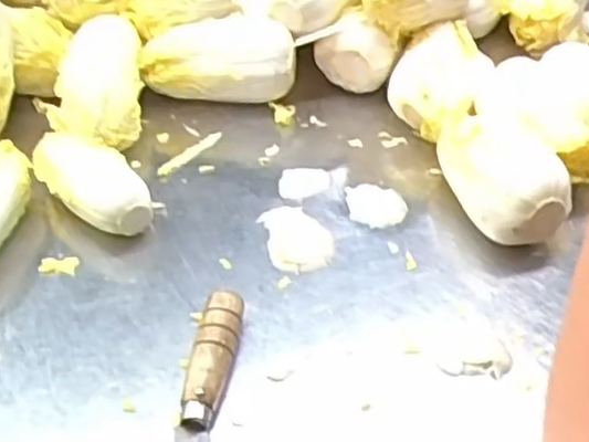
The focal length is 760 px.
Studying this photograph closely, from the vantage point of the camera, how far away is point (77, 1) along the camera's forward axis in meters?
0.66

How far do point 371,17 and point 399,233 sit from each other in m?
0.20

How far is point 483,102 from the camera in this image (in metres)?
0.62

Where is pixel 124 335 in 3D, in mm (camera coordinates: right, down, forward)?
(-114, 77, 512)

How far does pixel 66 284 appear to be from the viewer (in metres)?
0.54

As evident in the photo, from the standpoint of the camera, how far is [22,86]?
2.191ft

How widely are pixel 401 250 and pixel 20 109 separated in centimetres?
36.8

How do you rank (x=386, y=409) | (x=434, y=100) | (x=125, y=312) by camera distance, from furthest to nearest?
(x=434, y=100) → (x=125, y=312) → (x=386, y=409)

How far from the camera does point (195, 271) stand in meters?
0.55

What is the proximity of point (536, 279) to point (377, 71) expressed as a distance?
24.3cm

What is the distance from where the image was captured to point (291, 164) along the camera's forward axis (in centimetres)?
64.6

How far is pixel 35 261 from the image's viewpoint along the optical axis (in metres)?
0.56

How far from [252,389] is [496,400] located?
0.517 ft

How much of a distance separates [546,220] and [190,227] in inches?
10.45

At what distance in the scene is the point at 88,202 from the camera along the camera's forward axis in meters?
0.54

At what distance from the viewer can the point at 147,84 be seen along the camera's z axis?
673 mm

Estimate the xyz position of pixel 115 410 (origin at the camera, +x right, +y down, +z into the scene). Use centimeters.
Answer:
(-10.9, 11.6, 46.8)

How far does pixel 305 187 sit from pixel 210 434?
23.3cm

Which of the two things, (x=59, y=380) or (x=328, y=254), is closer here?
(x=59, y=380)

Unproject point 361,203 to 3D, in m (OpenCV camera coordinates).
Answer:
(0.054, -0.014, 0.602)

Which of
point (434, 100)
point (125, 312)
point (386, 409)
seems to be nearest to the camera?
point (386, 409)

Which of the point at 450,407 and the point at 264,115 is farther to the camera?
the point at 264,115
